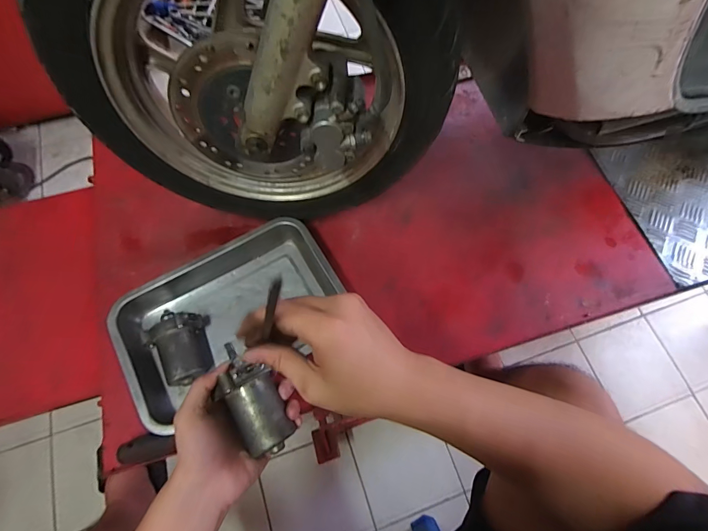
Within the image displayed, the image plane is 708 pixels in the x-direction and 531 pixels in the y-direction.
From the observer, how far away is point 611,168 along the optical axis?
0.692 m

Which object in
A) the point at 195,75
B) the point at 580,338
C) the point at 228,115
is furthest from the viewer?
the point at 580,338

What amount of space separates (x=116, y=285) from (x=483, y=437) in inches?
21.83

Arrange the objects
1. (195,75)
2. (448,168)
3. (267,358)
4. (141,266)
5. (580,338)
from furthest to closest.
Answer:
(580,338) → (448,168) → (141,266) → (195,75) → (267,358)

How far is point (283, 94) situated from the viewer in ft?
1.130

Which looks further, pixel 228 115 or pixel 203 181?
pixel 203 181

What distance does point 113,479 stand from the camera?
2.258ft

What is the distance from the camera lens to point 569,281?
0.607m

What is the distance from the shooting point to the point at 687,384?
0.850 meters

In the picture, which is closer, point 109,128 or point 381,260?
point 109,128

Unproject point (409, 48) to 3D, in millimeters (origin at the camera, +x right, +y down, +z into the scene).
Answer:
(56, -219, 373)

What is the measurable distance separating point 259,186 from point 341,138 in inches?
8.71

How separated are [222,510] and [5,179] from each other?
117.3 centimetres

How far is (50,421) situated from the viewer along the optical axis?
2.629 feet

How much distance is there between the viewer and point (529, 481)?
0.272 metres

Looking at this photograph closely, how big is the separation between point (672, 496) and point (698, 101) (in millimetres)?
337

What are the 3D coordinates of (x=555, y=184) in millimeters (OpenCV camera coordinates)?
(370, -149, 667)

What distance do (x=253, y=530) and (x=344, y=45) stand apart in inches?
33.89

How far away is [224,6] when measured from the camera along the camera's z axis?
14.98 inches

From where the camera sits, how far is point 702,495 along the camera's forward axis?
25.3 centimetres

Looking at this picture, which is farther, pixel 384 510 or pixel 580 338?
pixel 580 338

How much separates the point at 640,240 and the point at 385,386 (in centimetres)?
62.9

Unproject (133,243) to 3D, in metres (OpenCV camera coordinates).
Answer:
(-0.362, -0.037, 0.615)
